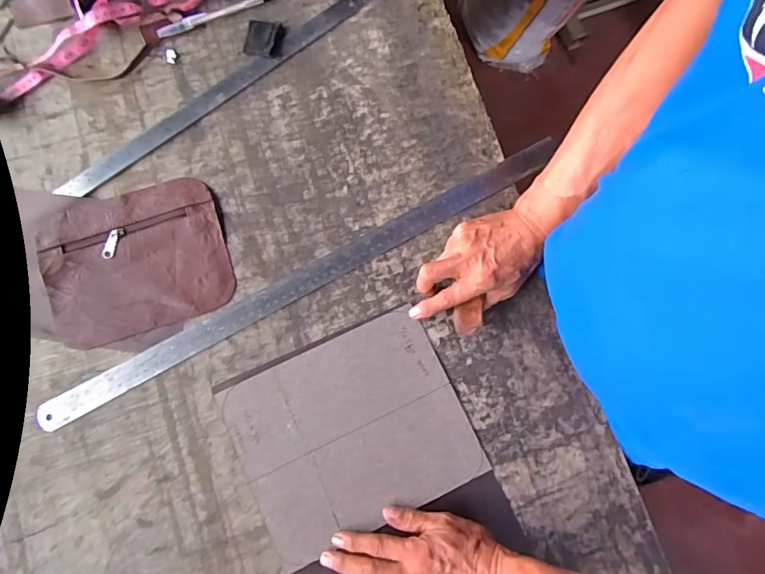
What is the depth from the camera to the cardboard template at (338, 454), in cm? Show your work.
Edges: (251, 486), (453, 388)
Actual size across the view: about 23.3 cm
Size in pixels = sqrt((453 - 251)^2 + (486 - 388)^2) = 225 px
Focal length: about 470 px
Distance = focal length * actual size / size in pixels = 470 * 23.3 / 225 = 48.7 cm
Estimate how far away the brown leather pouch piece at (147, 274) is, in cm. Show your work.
Edges: (43, 290), (229, 250)
Actual size across the view: about 20.6 cm
Size in pixels = sqrt((229 - 43)^2 + (290 - 250)^2) = 190 px
Distance = focal length * actual size / size in pixels = 470 * 20.6 / 190 = 51.0 cm
